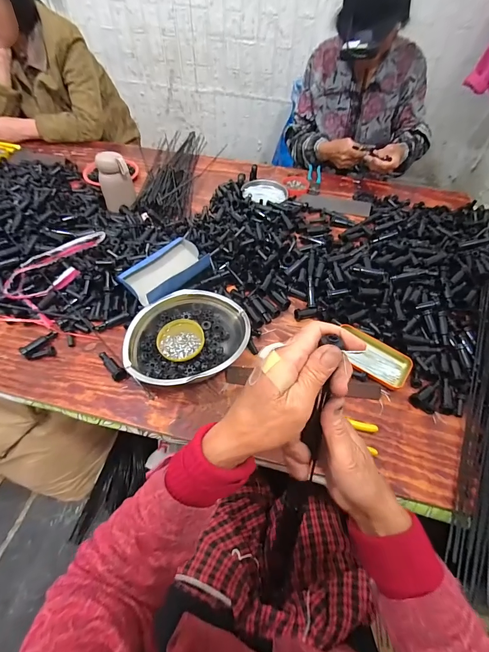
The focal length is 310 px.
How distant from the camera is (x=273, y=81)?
1.629m

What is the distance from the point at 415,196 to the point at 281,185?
16.67 inches

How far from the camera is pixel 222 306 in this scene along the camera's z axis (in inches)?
23.49

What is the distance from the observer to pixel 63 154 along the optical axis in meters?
1.111

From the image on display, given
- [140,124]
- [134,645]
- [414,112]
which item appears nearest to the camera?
[134,645]

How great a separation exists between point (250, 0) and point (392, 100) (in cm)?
94.2

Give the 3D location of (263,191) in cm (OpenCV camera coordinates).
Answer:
(5.6, -40.3, 92.0)

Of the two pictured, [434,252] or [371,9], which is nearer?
[434,252]

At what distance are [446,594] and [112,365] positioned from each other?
0.525 meters

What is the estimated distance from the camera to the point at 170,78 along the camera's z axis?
5.798 ft

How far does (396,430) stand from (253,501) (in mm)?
332

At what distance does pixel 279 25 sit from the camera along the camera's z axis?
57.45 inches

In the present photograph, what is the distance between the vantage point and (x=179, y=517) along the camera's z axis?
264 mm

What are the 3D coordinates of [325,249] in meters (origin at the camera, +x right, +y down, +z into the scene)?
(0.196, -0.185, 0.740)

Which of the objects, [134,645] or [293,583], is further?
[293,583]

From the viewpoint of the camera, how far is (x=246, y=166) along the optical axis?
1.058 m

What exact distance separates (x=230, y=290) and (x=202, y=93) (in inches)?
65.95

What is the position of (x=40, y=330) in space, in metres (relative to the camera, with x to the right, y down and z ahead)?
(-0.401, 0.009, 0.603)

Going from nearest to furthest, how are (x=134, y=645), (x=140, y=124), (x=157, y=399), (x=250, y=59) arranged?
(x=134, y=645) → (x=157, y=399) → (x=250, y=59) → (x=140, y=124)

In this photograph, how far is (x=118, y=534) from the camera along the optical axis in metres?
0.275

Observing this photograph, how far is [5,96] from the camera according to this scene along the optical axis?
1089mm

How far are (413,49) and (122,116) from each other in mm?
1153

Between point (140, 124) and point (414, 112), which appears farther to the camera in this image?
point (140, 124)
